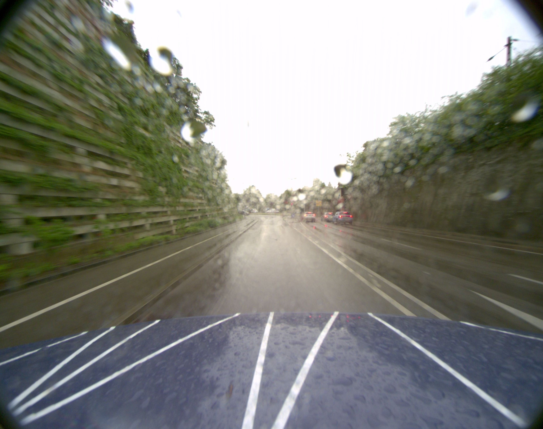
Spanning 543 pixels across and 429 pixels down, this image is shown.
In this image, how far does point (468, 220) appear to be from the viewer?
10.2 metres

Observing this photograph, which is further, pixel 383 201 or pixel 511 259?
pixel 383 201

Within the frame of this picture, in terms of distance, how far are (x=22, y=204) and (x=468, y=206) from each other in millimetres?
18072

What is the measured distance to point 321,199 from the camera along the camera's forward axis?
6165cm

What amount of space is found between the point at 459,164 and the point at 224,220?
19.5 meters

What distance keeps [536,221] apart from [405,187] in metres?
9.71

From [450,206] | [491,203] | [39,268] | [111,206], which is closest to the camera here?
[39,268]

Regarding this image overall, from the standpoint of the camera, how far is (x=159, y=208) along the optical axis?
10635mm

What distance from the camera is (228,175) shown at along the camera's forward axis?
124 ft

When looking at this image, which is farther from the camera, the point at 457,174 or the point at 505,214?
the point at 457,174

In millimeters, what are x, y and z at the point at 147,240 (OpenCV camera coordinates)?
(-5375, 1016, 8211)

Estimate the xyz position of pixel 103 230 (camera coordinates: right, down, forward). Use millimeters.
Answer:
(-6093, 512, 6864)

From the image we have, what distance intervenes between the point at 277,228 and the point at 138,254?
12353 mm

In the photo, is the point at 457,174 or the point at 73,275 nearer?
the point at 73,275

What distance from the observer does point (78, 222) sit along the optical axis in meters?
6.52

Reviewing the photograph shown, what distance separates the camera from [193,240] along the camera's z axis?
10.7m

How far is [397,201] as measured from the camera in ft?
57.3

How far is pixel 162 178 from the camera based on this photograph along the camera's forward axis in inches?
449

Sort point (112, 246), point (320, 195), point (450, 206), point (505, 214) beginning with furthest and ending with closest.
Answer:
point (320, 195) → point (450, 206) → point (505, 214) → point (112, 246)

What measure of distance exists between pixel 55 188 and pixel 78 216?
1012 mm

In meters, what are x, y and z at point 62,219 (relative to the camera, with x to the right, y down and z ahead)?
(-6.29, 0.09, 5.70)

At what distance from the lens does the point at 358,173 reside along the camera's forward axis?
24420 millimetres

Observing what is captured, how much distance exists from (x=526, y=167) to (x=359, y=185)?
1949cm
